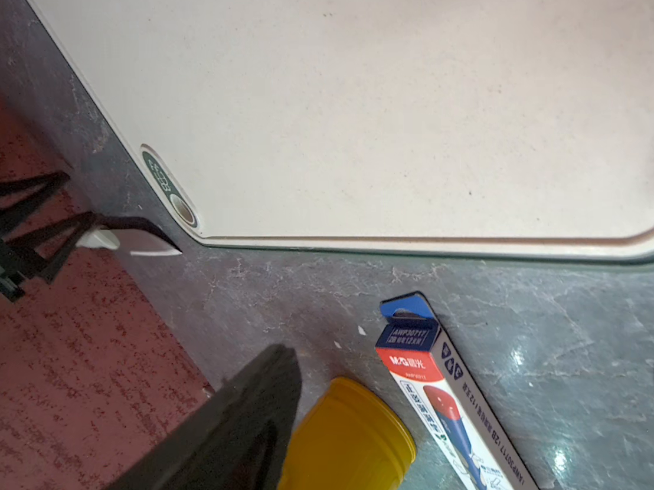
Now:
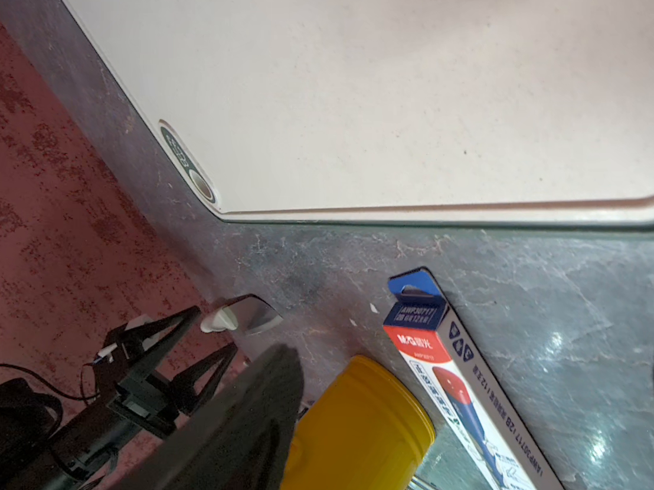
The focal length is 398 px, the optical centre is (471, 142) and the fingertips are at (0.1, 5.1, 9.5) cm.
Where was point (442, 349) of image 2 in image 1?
[435, 369]
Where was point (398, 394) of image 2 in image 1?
[381, 414]
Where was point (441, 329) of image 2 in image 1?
[434, 349]
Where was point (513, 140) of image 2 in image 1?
[515, 186]
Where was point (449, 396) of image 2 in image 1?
[438, 413]
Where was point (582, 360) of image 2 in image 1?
[565, 374]
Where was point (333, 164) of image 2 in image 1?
[336, 197]
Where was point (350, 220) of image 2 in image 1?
[349, 249]
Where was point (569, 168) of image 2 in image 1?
[563, 211]
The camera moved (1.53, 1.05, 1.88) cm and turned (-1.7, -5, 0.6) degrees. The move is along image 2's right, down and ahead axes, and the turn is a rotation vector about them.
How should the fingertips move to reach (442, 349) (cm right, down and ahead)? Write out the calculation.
In image 1: (435, 369)
Lens distortion: small
Corrected for the turn = (435, 369) rotated by (1.7, 5, -0.6) degrees = (472, 353)
Parallax in x = 472 - 442 = 30 px
Pixels from centre = 472 - 471 = 1 px
Depth = (focal length × move right - pixels from centre × move ahead) / parallax = (398 × 1.53 - 1 × 1.88) / 30 = (608.94 - 1.88) / 30 = 607.06 / 30 = 20.2 cm
Right of the camera ≈ -1.5 cm
Down from the camera ≈ 9.8 cm
From the fingertips = (right, down, depth) - fingertips = (-1.5, 9.8, 20.2) - (0.1, 5.1, 9.5) = (-1.6, 4.7, 10.7) cm
Between the fingers? no
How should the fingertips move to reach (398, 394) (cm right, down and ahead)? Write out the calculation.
In image 1: (381, 414)
Lens distortion: small
Corrected for the turn = (381, 414) rotated by (1.7, 5, -0.6) degrees = (421, 394)
Parallax in x = 421 - 398 = 23 px
Pixels from centre = 421 - 471 = -50 px
Depth = (focal length × move right - pixels from centre × move ahead) / parallax = (398 × 1.53 - (-50) × 1.88) / 23 = (608.94 - (-94)) / 23 = 702.94 / 23 = 30.6 cm
Right of the camera ≈ -5.7 cm
Down from the camera ≈ 18.1 cm
From the fingertips = (right, down, depth) - fingertips = (-5.7, 18.1, 30.6) - (0.1, 5.1, 9.5) = (-5.8, 13.0, 21.1) cm
Between the fingers? no
